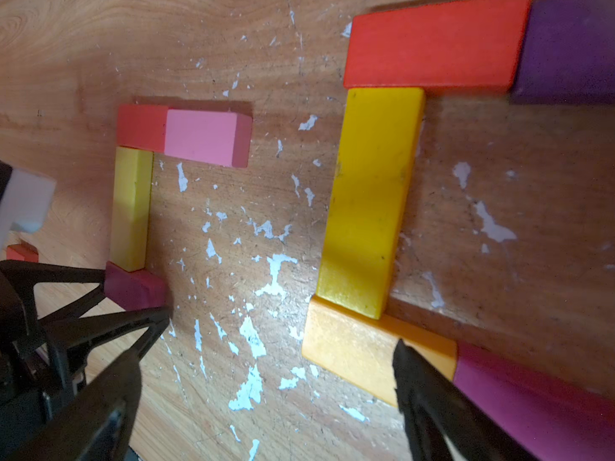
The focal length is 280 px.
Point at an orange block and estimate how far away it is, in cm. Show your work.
Pixel: (348, 349)
Edge pixels: (362, 389), (390, 317)
Size in the image = sqrt((390 - 362)^2 + (389 - 317)^2) = 77 px
Physical size ≈ 3.2 cm
Depth = focal length * physical size / size in the image = 280 * 3.2 / 77 = 11.6 cm
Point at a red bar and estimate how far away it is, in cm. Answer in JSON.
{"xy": [432, 42], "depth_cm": 10.6}
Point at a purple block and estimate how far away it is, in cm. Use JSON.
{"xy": [581, 46], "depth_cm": 8.5}
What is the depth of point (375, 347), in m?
0.12
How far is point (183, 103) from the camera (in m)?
0.20
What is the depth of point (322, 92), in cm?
14.6
